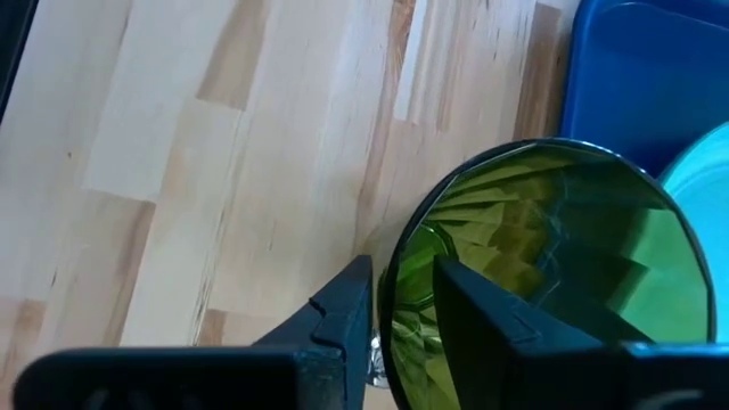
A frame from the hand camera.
[request] Is the separation between the spot at pixel (x=471, y=369) and the camera under 3.9 centimetres?
[reply] No
[request] Is the separation between the spot at pixel (x=40, y=196) and the camera under 12 centimetres?
[reply] No
[request] Is the separation between the spot at pixel (x=260, y=164) and the camera under 47 centimetres?
[reply] Yes
[request] Is the separation between the spot at pixel (x=203, y=238) and the camera under 50 centimetres?
[reply] Yes
[request] Is the separation between the spot at pixel (x=51, y=320) and the camera under 40 centimetres?
[reply] Yes
[request] Is the separation between the spot at pixel (x=540, y=23) and the camera under 10 centimetres?
[reply] No
